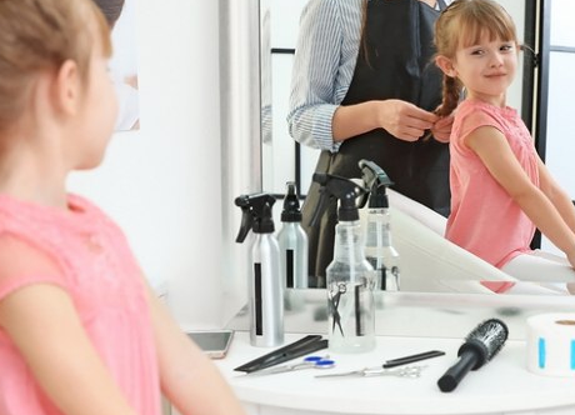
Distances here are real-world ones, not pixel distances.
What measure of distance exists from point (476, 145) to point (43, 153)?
36.7 inches

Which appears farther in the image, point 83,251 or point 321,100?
point 321,100

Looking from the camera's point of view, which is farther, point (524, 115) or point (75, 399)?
point (524, 115)

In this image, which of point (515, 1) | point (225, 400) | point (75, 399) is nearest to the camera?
point (75, 399)

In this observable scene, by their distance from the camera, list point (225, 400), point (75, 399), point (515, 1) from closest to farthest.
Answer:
1. point (75, 399)
2. point (225, 400)
3. point (515, 1)

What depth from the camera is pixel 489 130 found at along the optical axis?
5.37 ft

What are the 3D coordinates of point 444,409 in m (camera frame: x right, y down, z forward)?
(0.20, 0.26, 1.37)

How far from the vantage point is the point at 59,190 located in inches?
34.4

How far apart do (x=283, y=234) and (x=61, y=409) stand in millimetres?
912

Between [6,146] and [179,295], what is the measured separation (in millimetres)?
974

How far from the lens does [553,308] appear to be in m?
1.65

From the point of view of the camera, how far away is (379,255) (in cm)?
168

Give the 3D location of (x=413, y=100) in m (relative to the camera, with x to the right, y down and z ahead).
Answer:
(0.19, -0.17, 1.64)

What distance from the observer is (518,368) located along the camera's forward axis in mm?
1508

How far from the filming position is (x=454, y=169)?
1651 mm

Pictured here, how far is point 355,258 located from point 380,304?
135 millimetres

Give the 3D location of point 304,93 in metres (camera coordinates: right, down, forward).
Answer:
(0.03, -0.18, 1.69)

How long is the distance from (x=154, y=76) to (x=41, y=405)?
3.18 feet

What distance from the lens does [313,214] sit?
1.69m

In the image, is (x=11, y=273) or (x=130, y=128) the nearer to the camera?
(x=11, y=273)

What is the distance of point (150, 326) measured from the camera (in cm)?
95

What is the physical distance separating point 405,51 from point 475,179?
23 cm

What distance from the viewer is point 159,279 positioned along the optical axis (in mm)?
1787
